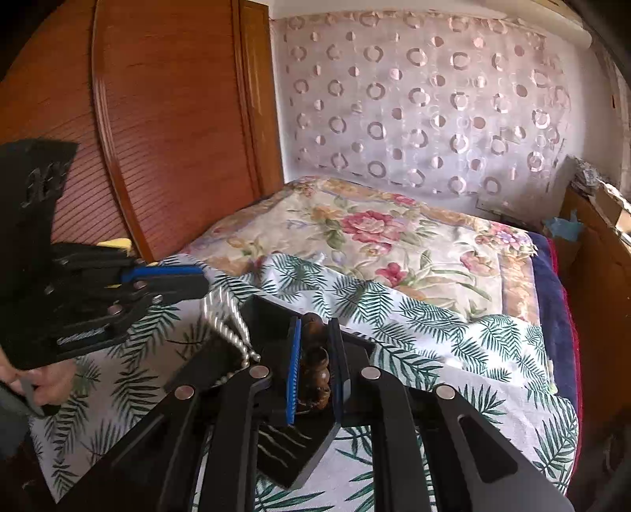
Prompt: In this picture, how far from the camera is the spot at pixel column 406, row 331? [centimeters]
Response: 52.2cm

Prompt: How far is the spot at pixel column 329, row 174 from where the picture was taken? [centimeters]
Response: 202.0cm

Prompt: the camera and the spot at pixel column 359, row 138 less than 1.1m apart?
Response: nope

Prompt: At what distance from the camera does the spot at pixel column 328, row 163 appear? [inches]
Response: 77.0in

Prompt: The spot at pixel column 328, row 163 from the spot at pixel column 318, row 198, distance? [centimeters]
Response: 98.0cm

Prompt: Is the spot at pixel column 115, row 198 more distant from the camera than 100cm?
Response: nope

